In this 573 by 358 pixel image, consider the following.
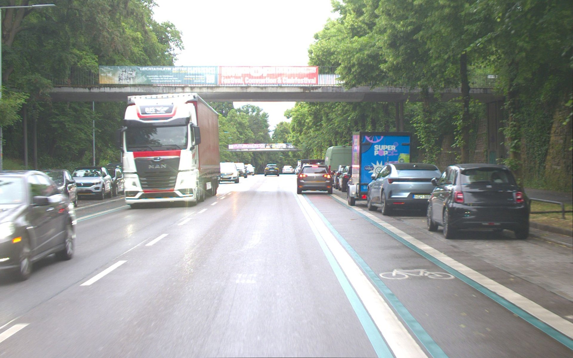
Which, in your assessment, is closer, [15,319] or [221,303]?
[15,319]

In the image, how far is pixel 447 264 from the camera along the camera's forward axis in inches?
624

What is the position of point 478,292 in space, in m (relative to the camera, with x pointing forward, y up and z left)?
(12.10, -1.38, -2.30)

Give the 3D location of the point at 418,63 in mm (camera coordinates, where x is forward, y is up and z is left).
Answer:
(38578, 4212, -5050)

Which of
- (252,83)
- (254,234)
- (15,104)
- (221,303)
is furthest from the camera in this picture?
(252,83)

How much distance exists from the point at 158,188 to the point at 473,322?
26.7m

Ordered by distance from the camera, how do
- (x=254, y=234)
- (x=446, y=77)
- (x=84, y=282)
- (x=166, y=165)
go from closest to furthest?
1. (x=84, y=282)
2. (x=254, y=234)
3. (x=166, y=165)
4. (x=446, y=77)

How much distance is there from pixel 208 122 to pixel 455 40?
11710 millimetres

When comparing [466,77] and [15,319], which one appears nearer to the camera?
[15,319]

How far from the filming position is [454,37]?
3064cm

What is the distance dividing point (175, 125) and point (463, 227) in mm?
17809

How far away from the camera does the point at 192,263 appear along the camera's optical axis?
15.4 metres

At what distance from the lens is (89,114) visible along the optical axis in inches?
2397

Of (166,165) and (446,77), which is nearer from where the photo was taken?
(166,165)

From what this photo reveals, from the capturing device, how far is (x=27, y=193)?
1552 cm

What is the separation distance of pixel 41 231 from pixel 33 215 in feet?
0.82

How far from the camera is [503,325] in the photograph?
9751mm

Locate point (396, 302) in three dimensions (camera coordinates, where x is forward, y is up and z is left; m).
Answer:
(11.22, -1.39, -1.22)

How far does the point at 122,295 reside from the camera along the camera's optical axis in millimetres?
11587

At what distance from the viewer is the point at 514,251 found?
59.0ft

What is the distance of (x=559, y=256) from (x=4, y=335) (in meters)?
11.0

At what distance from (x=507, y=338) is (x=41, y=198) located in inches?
315

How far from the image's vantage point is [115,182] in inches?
1917
